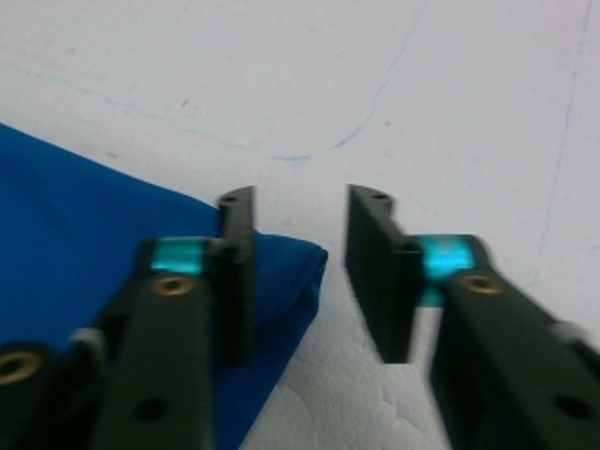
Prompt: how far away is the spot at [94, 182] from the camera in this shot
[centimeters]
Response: Approximately 14.5 cm

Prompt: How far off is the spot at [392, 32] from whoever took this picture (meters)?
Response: Approximately 0.200 m

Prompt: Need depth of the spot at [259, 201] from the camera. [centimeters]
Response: Approximately 14.9 cm

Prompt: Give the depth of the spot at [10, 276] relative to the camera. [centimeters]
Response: Approximately 12.8 cm

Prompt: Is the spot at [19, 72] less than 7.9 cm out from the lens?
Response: No

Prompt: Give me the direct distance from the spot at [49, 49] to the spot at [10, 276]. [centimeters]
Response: Approximately 13.1 cm

